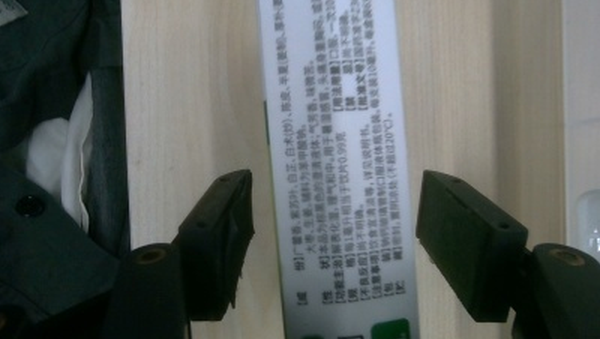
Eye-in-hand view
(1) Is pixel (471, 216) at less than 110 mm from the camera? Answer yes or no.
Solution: yes
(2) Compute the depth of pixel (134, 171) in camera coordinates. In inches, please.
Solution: 6.2 in from the camera.
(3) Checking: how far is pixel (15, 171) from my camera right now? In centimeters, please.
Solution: Around 21.8 cm.
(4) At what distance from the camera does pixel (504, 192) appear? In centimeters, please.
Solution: About 16.8 cm from the camera.
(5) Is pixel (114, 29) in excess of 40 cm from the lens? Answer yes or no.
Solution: no
